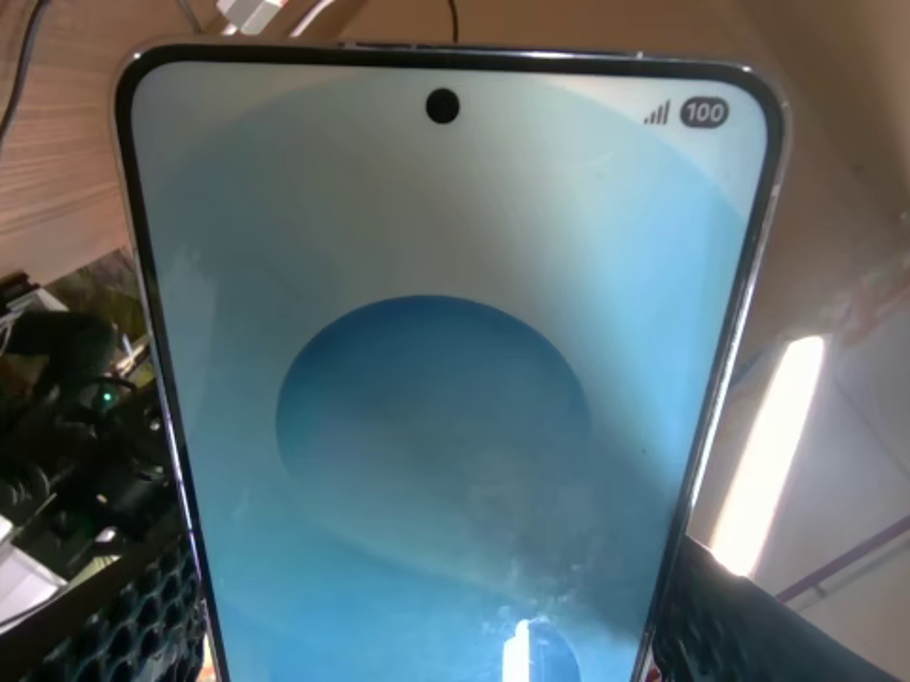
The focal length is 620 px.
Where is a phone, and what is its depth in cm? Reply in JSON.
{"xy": [450, 224], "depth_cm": 7.0}
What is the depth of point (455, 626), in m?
0.094
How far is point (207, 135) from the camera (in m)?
0.067
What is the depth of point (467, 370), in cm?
7.7
